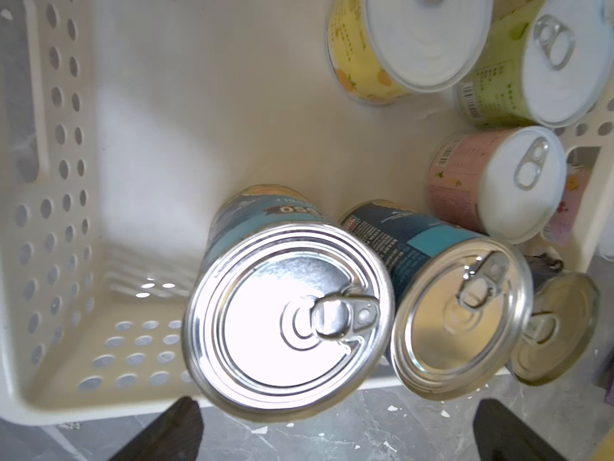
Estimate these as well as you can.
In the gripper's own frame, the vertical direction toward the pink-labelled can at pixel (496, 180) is up.
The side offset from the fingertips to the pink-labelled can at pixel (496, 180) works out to 10.9cm to the right.
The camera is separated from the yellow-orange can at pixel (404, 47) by 15.2cm.
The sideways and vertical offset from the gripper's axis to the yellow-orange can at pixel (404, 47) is 3.7cm to the right and 10.9cm up.
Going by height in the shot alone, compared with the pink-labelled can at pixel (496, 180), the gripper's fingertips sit lower.
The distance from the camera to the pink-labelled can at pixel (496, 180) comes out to 19.4cm.
